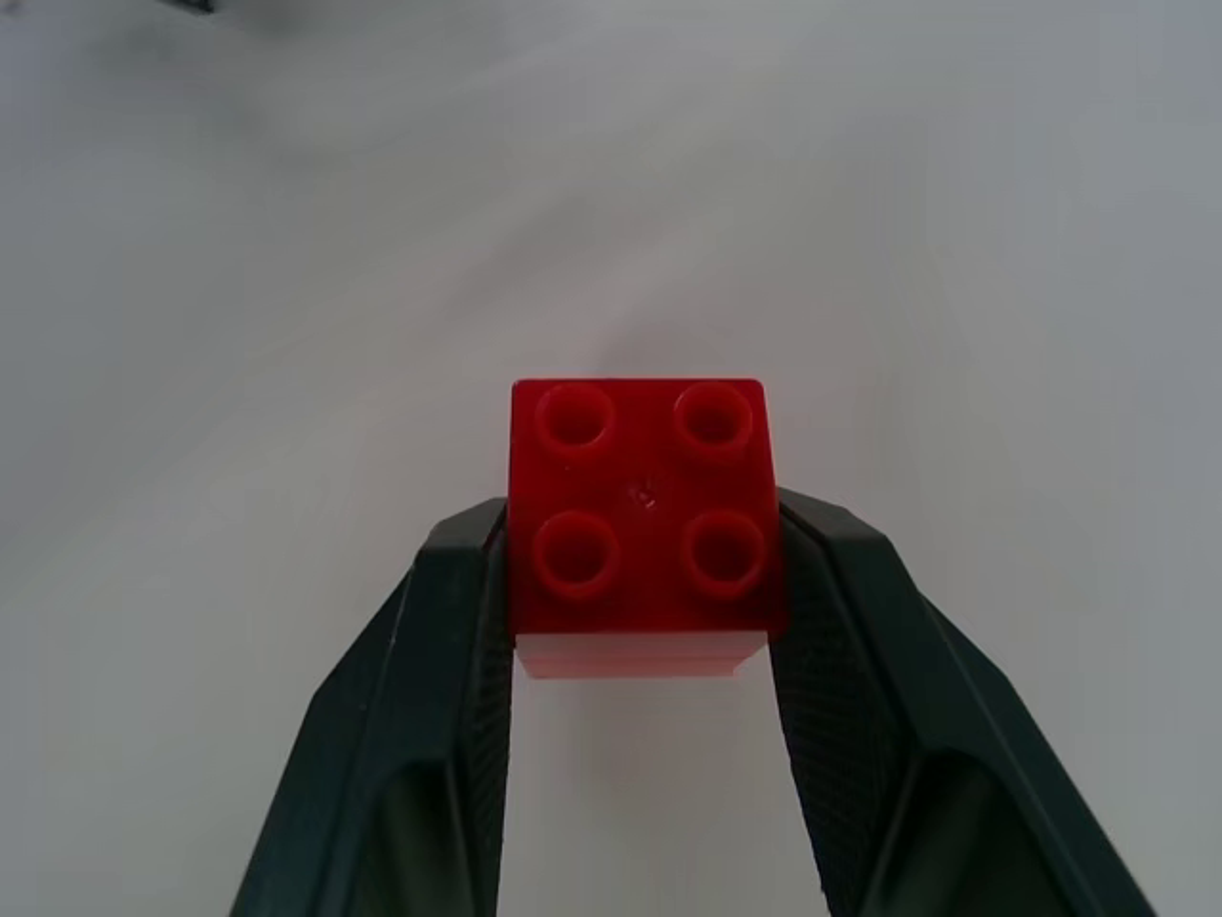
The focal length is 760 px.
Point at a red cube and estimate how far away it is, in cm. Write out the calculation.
Pixel: (642, 486)
Edge pixels: (508, 527), (778, 527)
Size in pixels = 778 − 508 = 270 px
Real size ≈ 3.0 cm
Depth = focal length × real size / size in pixels = 760 × 3.0 / 270 = 8.4 cm
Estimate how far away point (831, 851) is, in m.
0.072
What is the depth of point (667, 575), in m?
0.083
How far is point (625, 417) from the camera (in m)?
0.088
